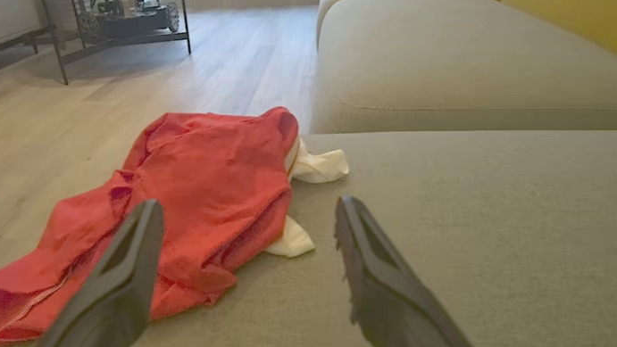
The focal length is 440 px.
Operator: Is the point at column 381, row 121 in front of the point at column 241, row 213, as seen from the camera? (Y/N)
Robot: N
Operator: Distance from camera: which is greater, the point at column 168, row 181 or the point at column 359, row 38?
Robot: The point at column 359, row 38
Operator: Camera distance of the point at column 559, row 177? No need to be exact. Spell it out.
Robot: Sixteen inches
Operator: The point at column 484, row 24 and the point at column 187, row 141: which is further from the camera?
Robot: The point at column 484, row 24
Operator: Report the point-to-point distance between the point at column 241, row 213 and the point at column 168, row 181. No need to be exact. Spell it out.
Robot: Two inches
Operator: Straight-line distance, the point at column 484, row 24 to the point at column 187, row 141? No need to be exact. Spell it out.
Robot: Thirty-five inches
